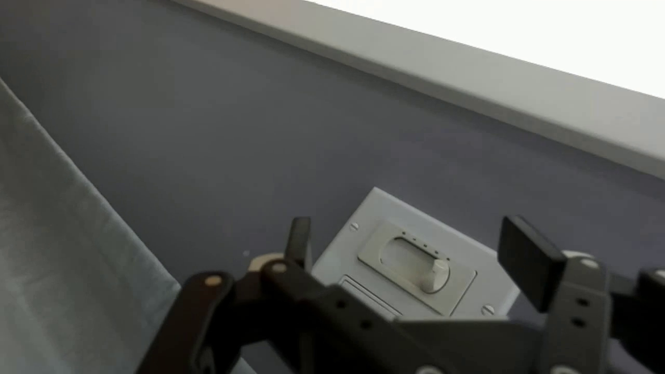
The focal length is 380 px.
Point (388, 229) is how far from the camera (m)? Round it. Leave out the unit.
0.25
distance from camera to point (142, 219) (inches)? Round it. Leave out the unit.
13
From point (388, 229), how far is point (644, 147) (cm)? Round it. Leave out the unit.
16
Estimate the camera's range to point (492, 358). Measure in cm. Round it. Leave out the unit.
8
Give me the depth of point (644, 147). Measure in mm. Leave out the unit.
223
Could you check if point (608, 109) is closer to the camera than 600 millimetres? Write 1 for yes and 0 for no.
1
